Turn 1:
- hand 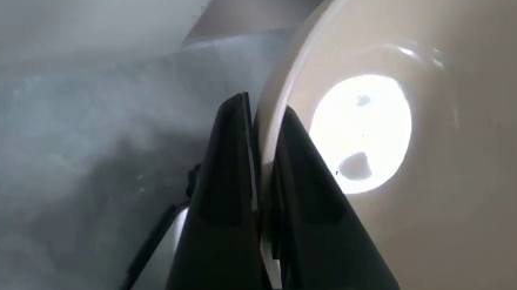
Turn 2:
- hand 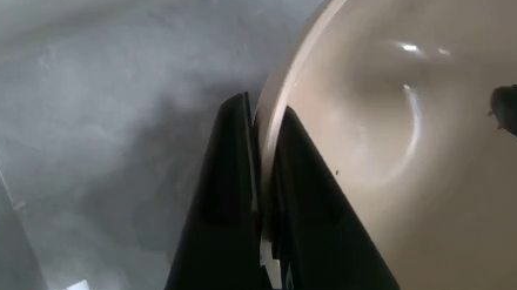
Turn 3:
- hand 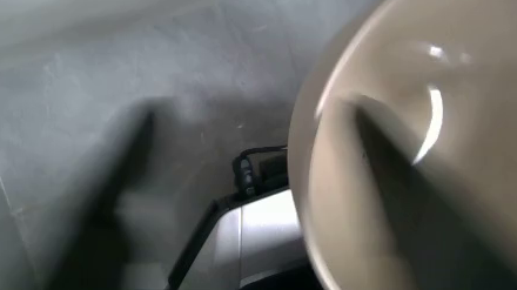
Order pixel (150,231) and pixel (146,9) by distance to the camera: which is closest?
The nearer one is pixel (146,9).
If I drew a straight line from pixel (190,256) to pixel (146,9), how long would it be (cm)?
Close to 32.0cm.
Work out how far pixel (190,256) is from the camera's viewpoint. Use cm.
Approximately 48.9cm.
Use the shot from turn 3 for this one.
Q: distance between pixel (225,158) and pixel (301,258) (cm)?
23.3cm
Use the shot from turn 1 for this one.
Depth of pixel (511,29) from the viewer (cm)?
14.3cm.
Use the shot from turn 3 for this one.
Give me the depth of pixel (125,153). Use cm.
Its depth is about 64.7cm.
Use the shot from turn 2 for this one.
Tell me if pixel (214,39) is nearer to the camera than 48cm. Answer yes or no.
No
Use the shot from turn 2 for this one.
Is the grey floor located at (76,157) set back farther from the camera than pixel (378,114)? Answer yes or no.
Yes
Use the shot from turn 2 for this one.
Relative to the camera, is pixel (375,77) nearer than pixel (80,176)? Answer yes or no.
Yes
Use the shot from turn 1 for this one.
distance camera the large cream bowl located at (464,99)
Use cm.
It's about 16.5cm away.
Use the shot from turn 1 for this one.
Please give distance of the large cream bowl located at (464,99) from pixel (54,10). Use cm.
It's about 39.0cm.
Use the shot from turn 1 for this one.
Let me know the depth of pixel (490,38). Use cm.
It's 14.8cm away.
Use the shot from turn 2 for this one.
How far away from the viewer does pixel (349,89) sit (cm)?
Roughly 15.5cm from the viewpoint.
